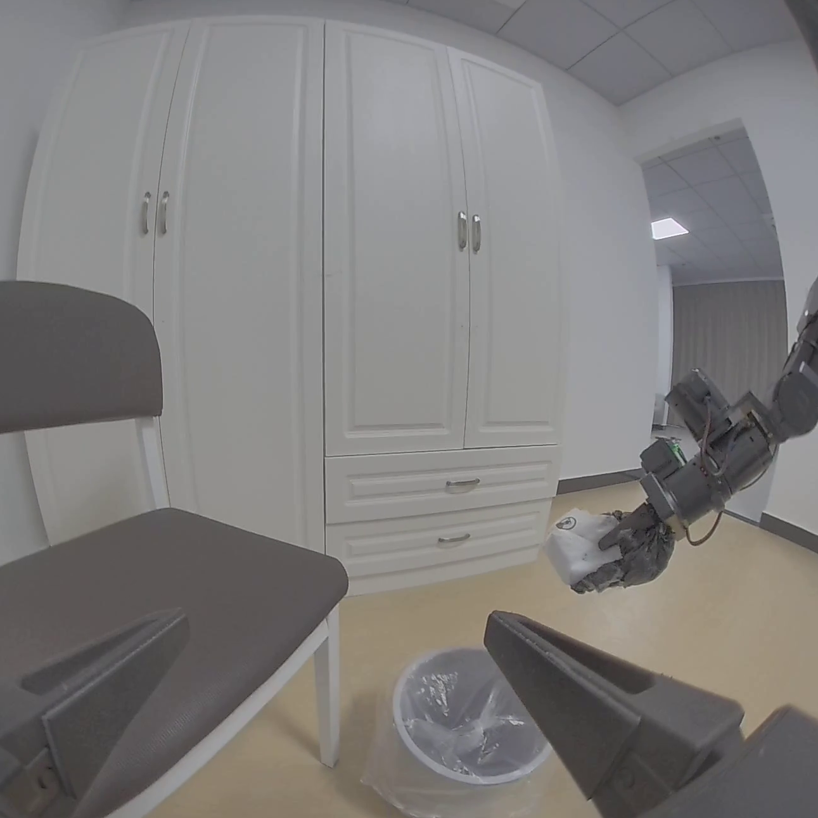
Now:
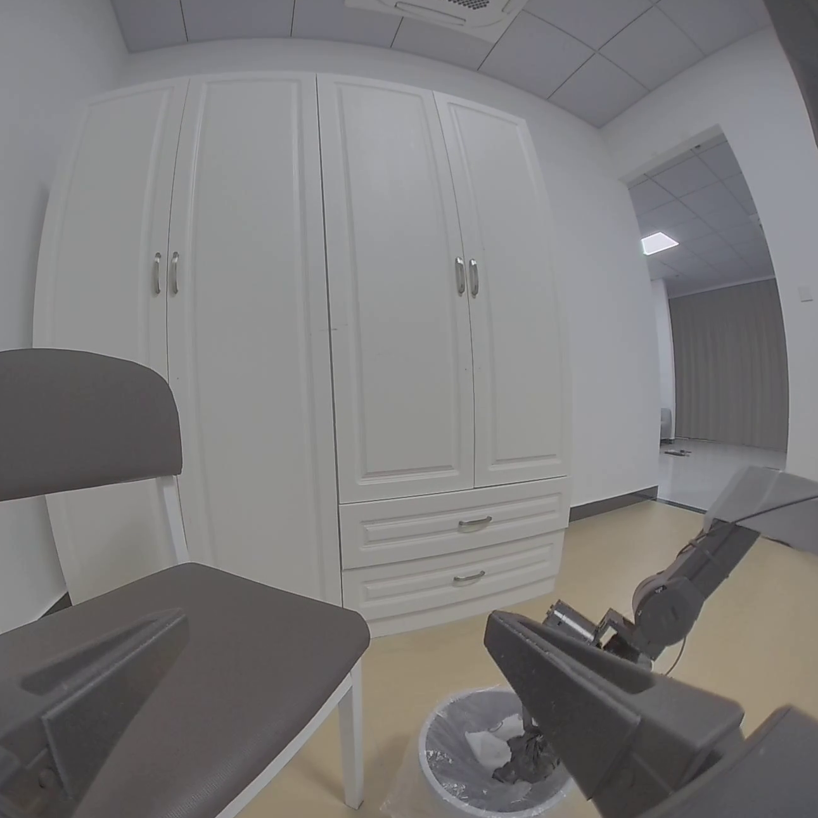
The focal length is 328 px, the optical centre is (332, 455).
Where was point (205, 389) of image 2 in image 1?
[192, 333]
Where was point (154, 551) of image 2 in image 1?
[134, 497]
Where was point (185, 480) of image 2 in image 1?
[168, 426]
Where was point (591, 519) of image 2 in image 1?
[579, 494]
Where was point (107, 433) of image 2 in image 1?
[85, 369]
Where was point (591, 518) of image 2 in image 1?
[579, 492]
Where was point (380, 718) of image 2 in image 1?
[358, 674]
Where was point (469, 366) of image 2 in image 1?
[466, 324]
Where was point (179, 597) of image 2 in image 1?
[154, 539]
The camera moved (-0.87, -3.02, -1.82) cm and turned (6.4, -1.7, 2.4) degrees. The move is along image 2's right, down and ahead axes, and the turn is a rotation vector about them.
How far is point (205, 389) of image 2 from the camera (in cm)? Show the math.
In image 1: (192, 333)
Lens distortion: too large to triangulate
Depth: about 75.2 cm
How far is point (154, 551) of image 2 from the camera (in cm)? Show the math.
In image 1: (134, 497)
Lens distortion: too large to triangulate
Depth: about 77.5 cm
